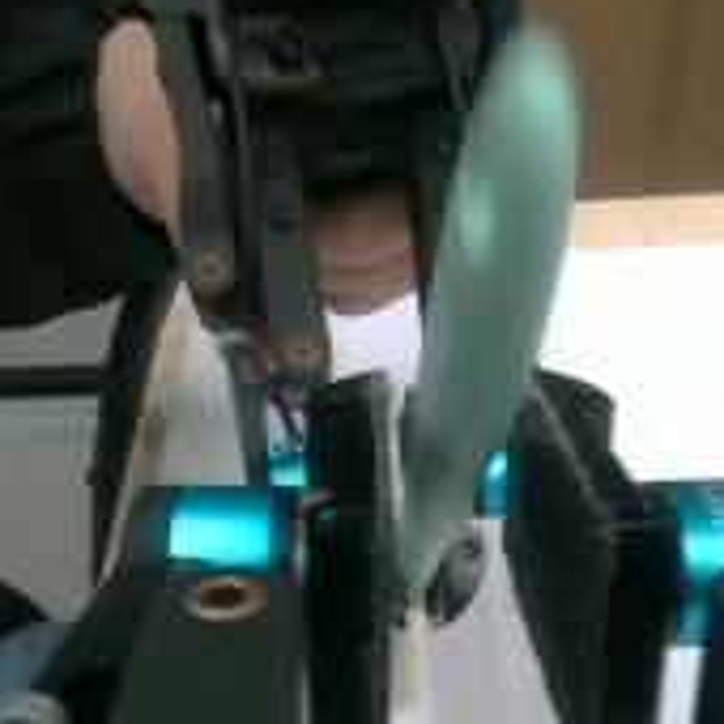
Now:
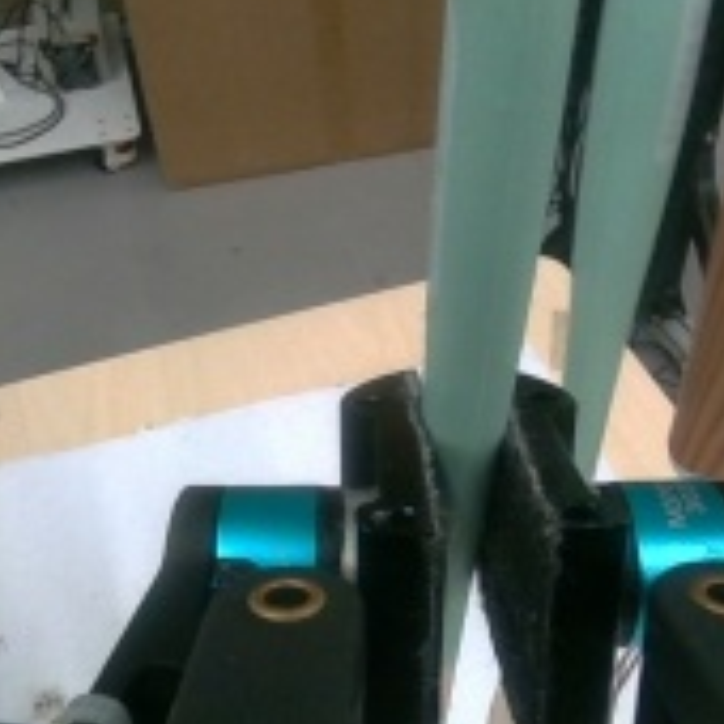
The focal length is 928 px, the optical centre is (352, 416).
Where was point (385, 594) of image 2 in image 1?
on the gripper
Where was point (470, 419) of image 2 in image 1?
moved
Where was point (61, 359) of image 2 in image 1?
hidden
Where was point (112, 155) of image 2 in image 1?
hidden
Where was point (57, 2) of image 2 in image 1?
hidden
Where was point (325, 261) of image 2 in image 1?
hidden
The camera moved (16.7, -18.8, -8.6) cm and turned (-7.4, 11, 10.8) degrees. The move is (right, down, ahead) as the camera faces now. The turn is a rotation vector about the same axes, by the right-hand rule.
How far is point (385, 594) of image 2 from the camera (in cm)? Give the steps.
Same point in image 1: it moves with the camera, so can't triangulate
Estimated depth ~ 8.2 cm
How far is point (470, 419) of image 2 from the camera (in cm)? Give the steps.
Same point in image 1: it moved, so can't triangulate
Estimated depth ~ 9.3 cm
